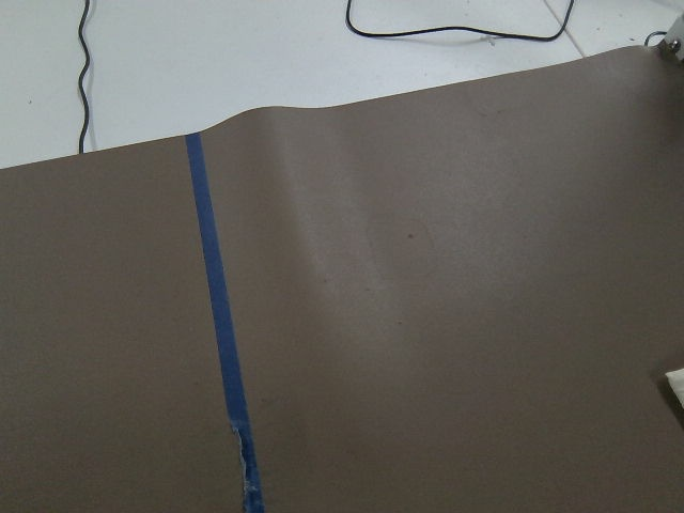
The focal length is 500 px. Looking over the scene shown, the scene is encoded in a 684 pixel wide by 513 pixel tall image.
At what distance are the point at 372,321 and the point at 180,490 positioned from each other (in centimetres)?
13.0

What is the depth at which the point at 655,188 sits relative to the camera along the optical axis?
330 millimetres

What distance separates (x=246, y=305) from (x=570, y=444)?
18.8cm

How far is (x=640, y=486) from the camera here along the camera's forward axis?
0.24 m

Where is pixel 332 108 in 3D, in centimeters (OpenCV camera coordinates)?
(-0.7, -11.0, 36.1)

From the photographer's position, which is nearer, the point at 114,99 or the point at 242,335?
the point at 242,335

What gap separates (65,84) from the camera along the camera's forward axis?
0.51m

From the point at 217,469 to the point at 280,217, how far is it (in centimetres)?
15.0

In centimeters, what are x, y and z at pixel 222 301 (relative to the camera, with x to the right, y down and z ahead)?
(-7.0, 2.5, 28.9)

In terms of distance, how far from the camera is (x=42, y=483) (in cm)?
24.3

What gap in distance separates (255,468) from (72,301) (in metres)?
0.14

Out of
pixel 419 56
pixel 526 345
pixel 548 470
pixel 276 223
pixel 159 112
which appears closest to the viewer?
pixel 548 470

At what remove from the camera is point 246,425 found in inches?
10.12

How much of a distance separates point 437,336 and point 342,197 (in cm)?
10.9

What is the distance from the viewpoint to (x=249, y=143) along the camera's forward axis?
13.48 inches

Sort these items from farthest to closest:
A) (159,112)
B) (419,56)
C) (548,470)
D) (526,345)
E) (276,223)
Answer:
(419,56), (159,112), (276,223), (526,345), (548,470)

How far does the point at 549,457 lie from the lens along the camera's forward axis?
0.823 feet

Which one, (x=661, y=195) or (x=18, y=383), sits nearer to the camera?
(x=18, y=383)

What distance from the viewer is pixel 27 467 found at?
0.809 ft

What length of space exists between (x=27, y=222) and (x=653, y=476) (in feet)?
1.26

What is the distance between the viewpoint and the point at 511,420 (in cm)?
25.9

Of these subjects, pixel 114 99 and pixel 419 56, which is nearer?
pixel 114 99

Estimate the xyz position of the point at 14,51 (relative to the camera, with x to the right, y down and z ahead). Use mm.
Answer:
(-356, -225, 536)
